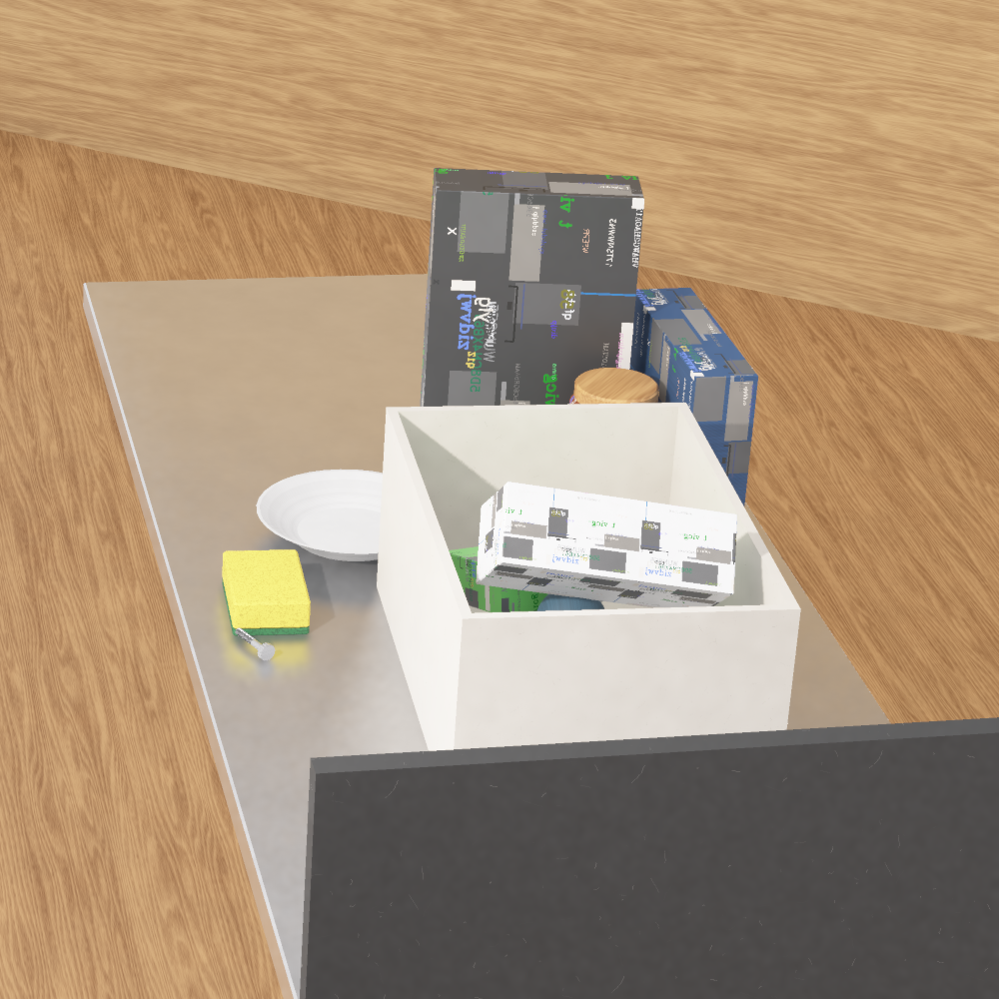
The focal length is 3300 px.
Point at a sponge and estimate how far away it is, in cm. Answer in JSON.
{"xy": [266, 592], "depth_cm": 276.4}
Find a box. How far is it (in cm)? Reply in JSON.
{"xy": [605, 547], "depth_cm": 251.7}
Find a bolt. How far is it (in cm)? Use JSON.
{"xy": [263, 648], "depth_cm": 271.5}
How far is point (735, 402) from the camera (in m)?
2.92
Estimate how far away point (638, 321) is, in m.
3.06
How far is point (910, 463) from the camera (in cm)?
502.7
